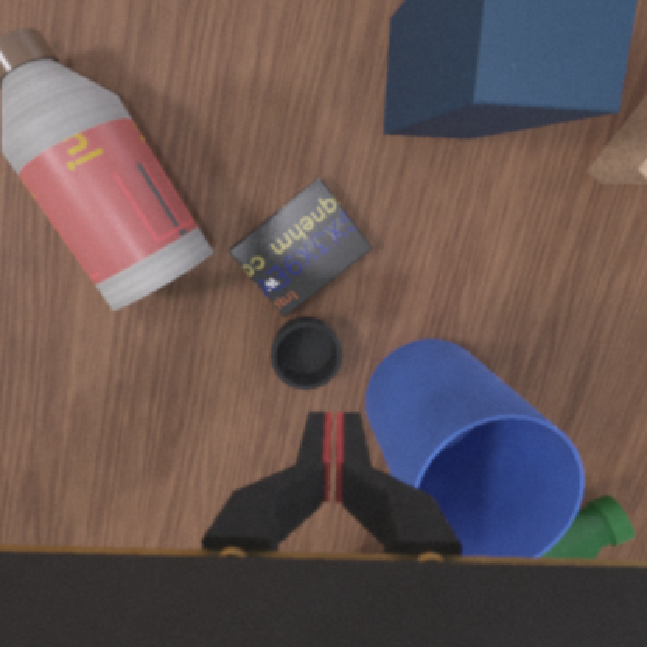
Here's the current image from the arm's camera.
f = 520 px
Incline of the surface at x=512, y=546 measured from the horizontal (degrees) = 90
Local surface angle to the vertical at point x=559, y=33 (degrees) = 90
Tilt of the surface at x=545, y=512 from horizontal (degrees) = 90
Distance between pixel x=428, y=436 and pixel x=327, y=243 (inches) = 5
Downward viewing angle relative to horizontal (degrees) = 73
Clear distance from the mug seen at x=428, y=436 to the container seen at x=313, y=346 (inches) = 1
